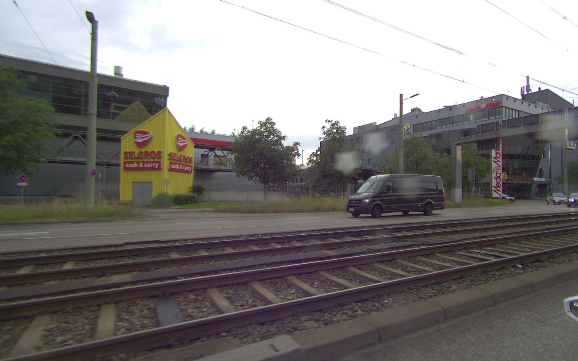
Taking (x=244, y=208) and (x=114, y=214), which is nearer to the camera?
(x=114, y=214)

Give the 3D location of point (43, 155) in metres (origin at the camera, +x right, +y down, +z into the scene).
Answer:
(-15.05, -1.61, 18.02)

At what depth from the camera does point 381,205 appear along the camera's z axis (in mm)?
17279

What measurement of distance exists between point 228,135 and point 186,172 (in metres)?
20.4

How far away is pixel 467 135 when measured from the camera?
32.1m

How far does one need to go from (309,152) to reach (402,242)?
76.0 feet

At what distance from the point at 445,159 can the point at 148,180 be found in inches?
1422

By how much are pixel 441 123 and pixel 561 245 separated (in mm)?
73526

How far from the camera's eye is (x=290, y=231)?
9.38 m

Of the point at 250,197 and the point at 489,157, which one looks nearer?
the point at 250,197

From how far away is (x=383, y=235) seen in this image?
8.49 metres

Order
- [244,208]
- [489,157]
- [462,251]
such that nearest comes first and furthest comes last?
[462,251] < [244,208] < [489,157]

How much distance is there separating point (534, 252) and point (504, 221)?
8.37 metres

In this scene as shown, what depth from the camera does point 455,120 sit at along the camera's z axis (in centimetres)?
6960

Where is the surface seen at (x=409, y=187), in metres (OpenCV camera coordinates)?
(7.34, 0.32, 18.44)

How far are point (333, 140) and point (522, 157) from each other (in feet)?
201

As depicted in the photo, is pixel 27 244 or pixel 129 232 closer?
pixel 27 244

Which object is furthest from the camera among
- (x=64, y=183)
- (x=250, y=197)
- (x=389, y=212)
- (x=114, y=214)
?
(x=64, y=183)

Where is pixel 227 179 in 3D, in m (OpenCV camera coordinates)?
(-11.01, -0.49, 51.06)

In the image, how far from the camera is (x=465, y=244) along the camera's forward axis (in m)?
7.61

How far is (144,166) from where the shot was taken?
2856 centimetres

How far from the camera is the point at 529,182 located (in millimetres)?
69155

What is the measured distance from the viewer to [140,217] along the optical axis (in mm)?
16911
